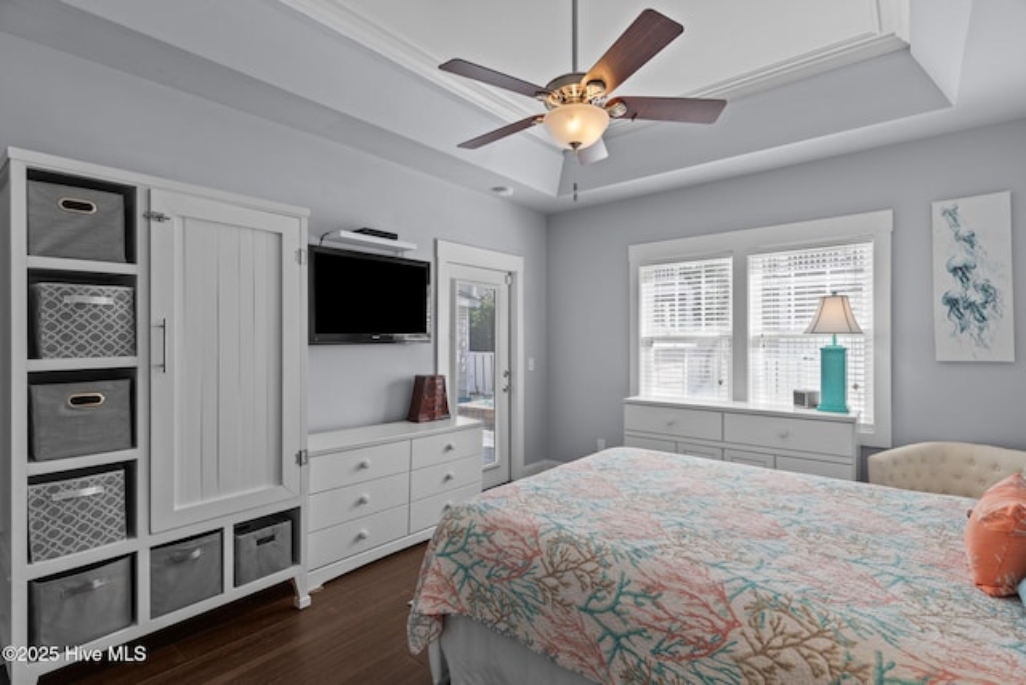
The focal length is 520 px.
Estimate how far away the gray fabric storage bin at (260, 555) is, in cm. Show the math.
Endpoints: (290, 519), (236, 585)
Physical size ~ 42.3 cm
Size in the image = sqrt((290 - 236)**2 + (585 - 519)**2) = 85 px
Depth = focal length * physical size / size in the image = 520 * 42.3 / 85 = 258.8 cm
